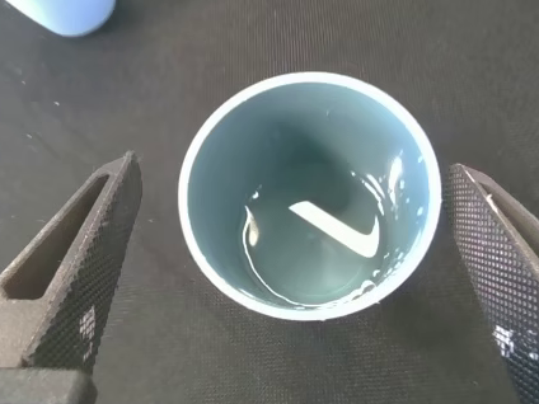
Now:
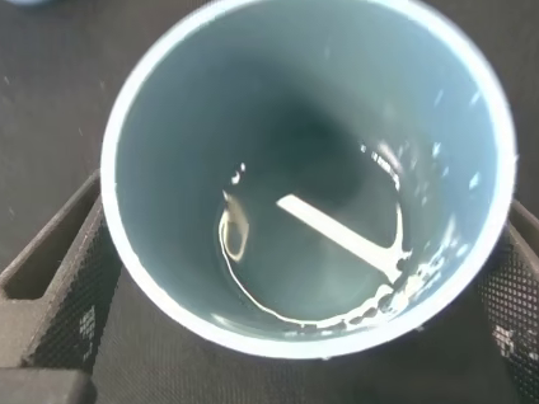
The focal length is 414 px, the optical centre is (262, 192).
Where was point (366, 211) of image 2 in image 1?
[355, 219]
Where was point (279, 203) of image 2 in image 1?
[290, 208]
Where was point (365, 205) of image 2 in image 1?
[353, 215]
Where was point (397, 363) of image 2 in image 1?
[380, 340]
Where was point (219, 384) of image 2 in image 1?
[240, 356]
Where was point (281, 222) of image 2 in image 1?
[291, 229]
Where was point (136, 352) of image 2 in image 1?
[173, 331]
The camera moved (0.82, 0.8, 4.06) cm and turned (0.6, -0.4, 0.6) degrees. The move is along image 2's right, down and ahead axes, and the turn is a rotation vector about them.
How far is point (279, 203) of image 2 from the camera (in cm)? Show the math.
In image 1: (290, 208)
Lens distortion: small
With the camera's turn undone = (290, 208) rotated by (-0.6, 0.4, -0.6) degrees = (293, 212)
Parallax in x = 293 − 279 = 14 px
Pixels from centre = 293 − 262 = 31 px
Depth = (focal length × move right − pixels from centre × move ahead) ÷ parallax = (414 × 0.82 − 31 × 4.06) ÷ 14 = (339.48 − 125.86) ÷ 14 = 213.62 ÷ 14 = 15.3 cm
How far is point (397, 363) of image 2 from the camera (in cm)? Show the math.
In image 1: (380, 340)
Lens distortion: small
With the camera's turn undone = (380, 340) rotated by (-0.6, 0.4, -0.6) degrees = (385, 344)
Parallax in y = 344 − 363 = -19 px
Pixels from centre = 344 − 192 = 152 px
Depth = (focal length × move down − pixels from centre × move ahead) ÷ parallax = (414 × 0.8 − 152 × 4.06) ÷ (-19) = (331.2 − 617.12) ÷ (-19) = -285.92 ÷ (-19) = 15.0 cm
